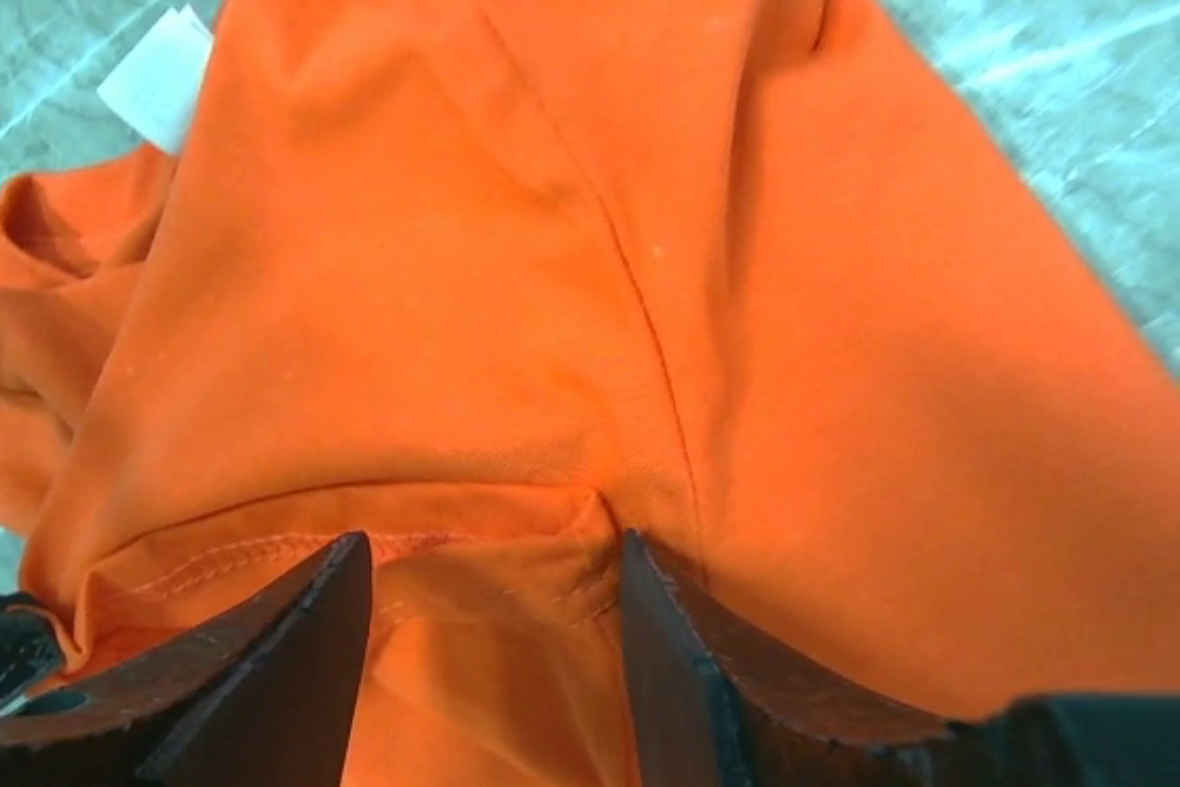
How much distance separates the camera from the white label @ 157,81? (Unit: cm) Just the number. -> 16.2
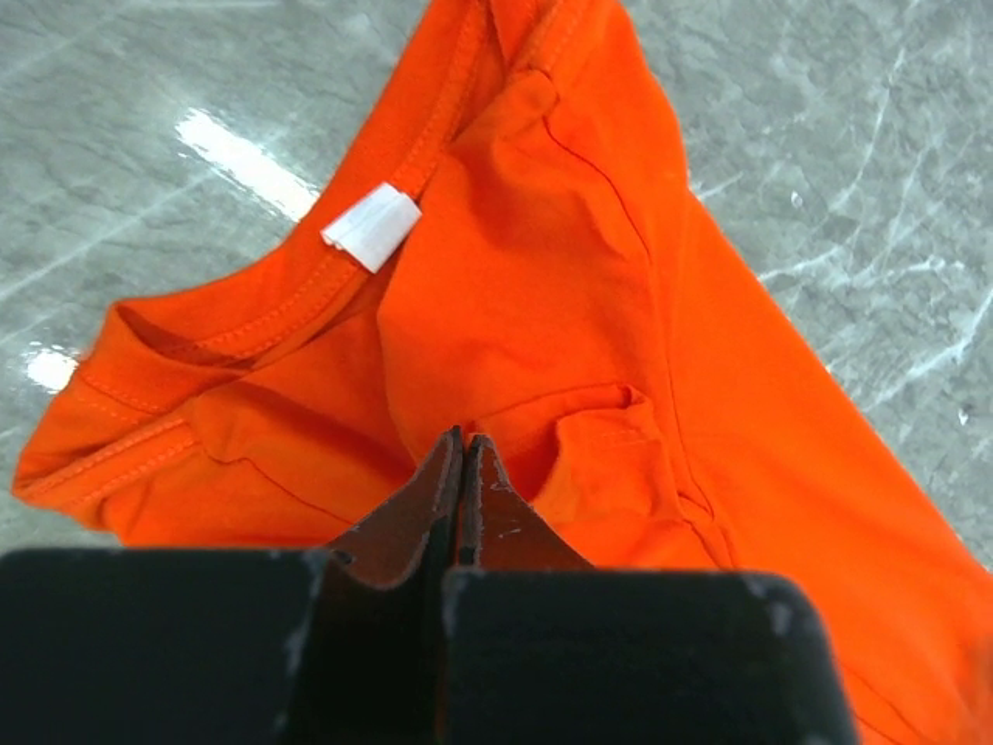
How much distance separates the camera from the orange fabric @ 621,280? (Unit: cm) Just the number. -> 24.1
